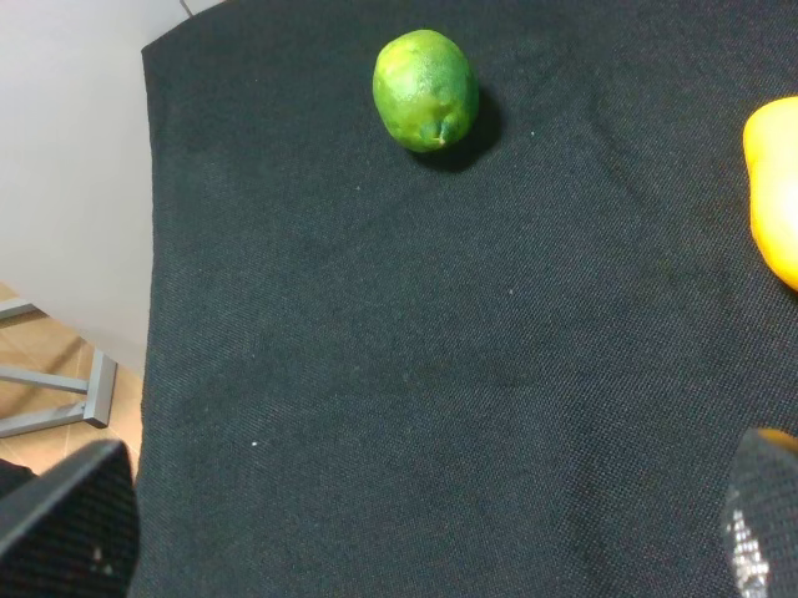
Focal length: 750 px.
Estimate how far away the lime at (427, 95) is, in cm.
46.4
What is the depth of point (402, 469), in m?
0.38
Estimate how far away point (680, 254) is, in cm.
39.4
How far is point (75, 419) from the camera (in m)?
1.32
